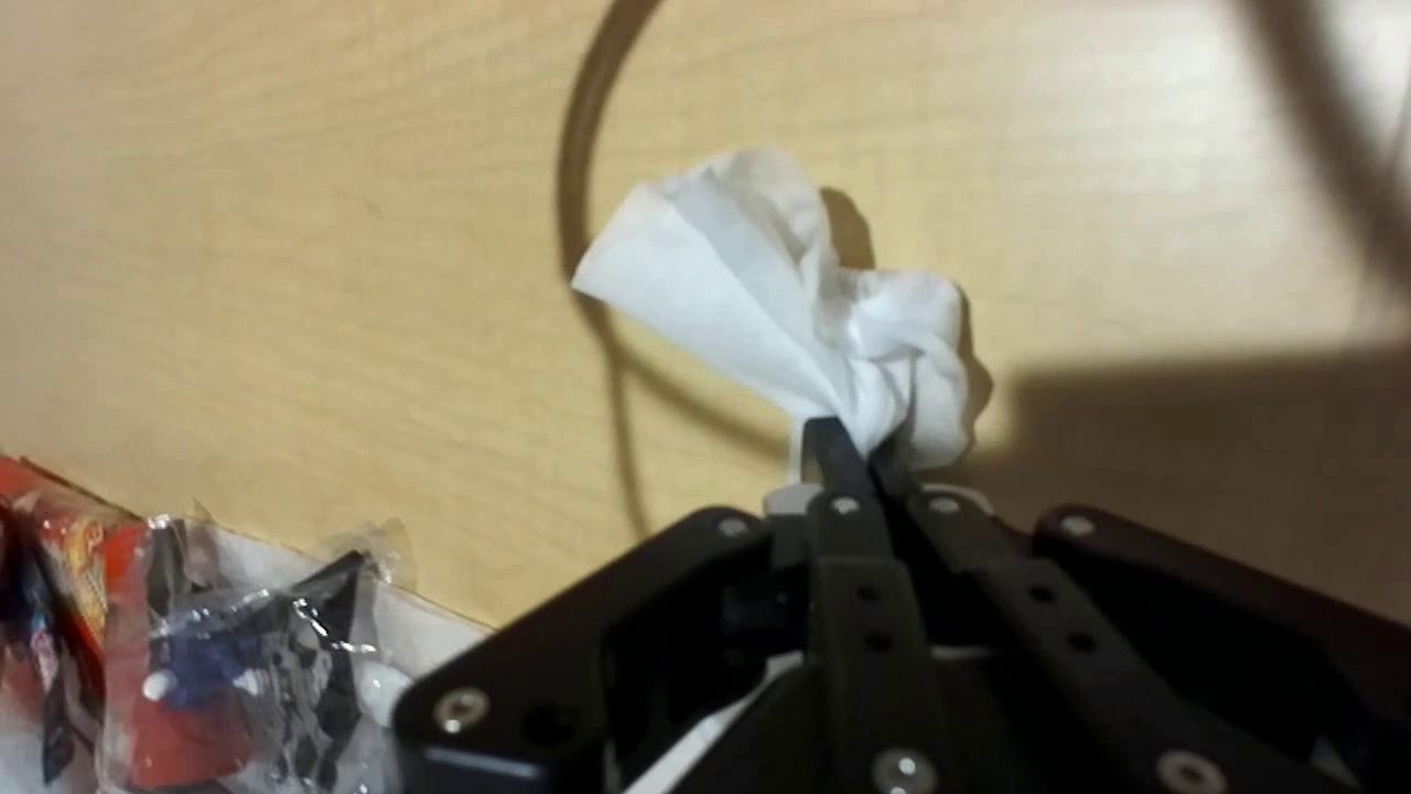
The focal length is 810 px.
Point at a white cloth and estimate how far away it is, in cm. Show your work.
Location: (751, 269)
Opposite edges: (633, 190), (971, 426)
Apparent span = √((971 - 633)² + (426 - 190)²) = 412 px
Actual span ≈ 8.2 cm
Depth = focal length × actual span / apparent span = 810 × 8.2 / 412 = 16.1 cm
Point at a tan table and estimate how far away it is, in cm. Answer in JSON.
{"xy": [330, 253], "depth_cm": 27.3}
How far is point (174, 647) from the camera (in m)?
0.309
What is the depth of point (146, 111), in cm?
32.3
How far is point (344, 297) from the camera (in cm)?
27.2
